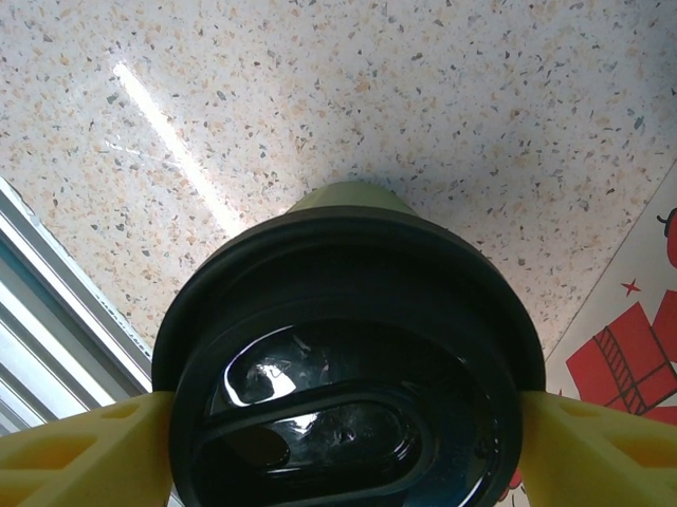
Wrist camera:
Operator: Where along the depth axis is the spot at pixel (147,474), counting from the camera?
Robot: 3.1 in
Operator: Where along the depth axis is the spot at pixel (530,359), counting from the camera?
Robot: 3.5 in
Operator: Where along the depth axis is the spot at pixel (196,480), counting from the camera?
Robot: 3.3 in
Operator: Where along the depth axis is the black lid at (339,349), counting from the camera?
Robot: 3.1 in
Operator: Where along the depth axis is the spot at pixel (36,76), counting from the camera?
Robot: 6.8 in
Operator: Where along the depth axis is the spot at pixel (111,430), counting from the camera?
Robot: 2.8 in
